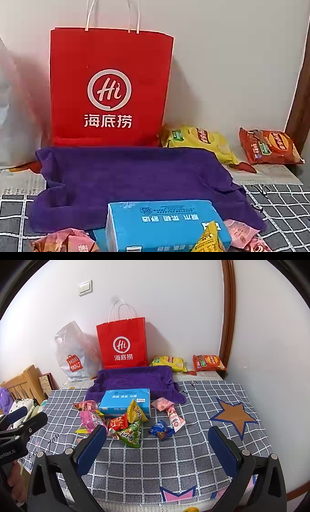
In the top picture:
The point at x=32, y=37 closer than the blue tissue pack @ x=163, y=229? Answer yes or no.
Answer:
no
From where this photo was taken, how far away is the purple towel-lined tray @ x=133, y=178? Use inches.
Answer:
It's roughly 20.9 in from the lens.
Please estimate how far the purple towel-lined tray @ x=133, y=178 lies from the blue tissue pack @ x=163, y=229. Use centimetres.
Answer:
~20.7 cm
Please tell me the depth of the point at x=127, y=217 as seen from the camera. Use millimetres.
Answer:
342 mm from the camera.
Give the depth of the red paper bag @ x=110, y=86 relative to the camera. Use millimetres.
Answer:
The red paper bag @ x=110, y=86 sits about 542 mm away.
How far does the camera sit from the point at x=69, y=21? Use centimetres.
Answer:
It's 56.5 cm away.
